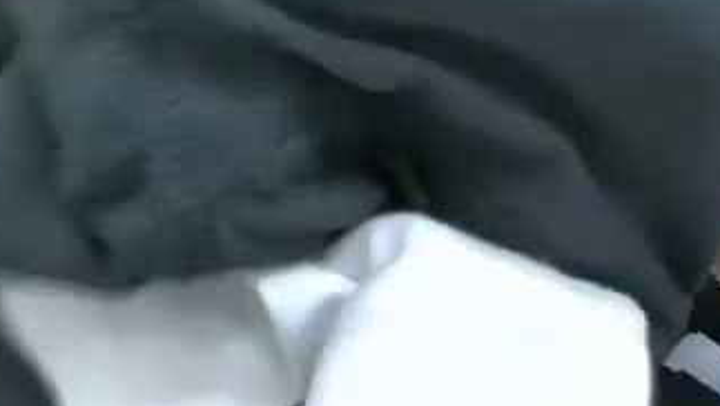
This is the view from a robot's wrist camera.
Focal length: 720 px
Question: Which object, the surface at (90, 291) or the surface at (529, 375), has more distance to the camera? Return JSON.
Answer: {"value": "surface at (90, 291)"}

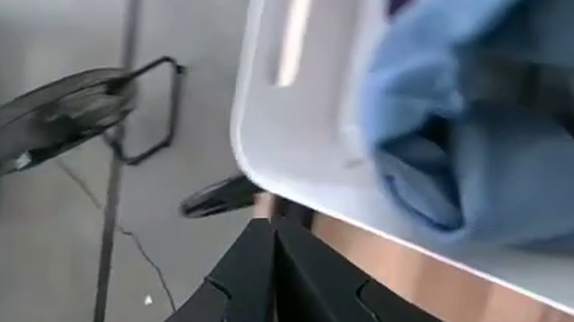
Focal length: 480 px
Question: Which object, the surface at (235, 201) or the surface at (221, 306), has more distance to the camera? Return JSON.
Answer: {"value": "surface at (235, 201)"}

